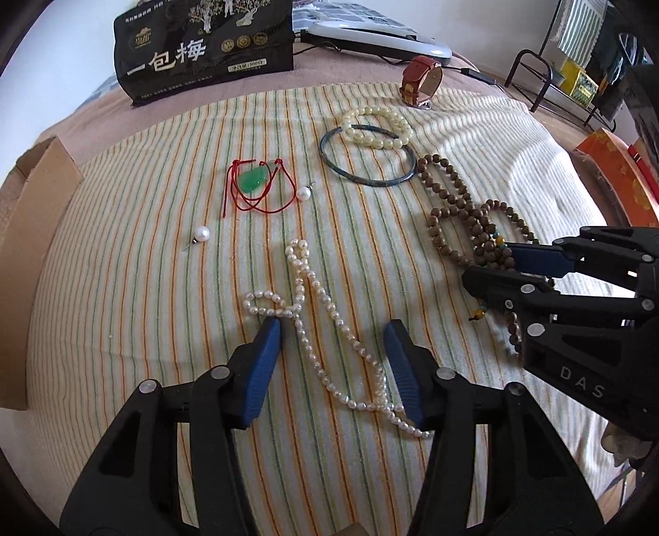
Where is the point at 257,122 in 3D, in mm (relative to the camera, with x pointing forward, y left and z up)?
(179, 60, 111)

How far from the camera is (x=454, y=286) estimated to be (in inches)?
5.02

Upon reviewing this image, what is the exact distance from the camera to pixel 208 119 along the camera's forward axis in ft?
0.606

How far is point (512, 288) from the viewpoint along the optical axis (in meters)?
0.100

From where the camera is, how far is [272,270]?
0.414 feet

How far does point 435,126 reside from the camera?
18.9 cm

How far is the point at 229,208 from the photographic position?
142mm

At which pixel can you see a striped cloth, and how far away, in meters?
(144, 289), 0.116 meters

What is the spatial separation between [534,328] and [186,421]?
0.129 meters

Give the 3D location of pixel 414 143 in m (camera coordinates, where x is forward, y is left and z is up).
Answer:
(0.179, -0.067, 0.092)

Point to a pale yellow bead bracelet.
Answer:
(377, 126)

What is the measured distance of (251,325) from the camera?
114mm

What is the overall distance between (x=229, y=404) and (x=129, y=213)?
0.520ft

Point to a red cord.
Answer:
(235, 195)

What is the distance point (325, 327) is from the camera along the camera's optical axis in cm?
11.6

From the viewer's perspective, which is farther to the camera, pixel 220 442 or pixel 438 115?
pixel 438 115

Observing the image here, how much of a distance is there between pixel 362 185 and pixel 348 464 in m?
0.153

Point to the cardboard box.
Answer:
(29, 231)

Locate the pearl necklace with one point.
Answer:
[325, 305]

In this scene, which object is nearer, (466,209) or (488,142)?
(466,209)

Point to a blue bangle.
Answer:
(367, 175)

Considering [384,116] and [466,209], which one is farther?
[384,116]

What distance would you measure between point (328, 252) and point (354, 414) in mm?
81
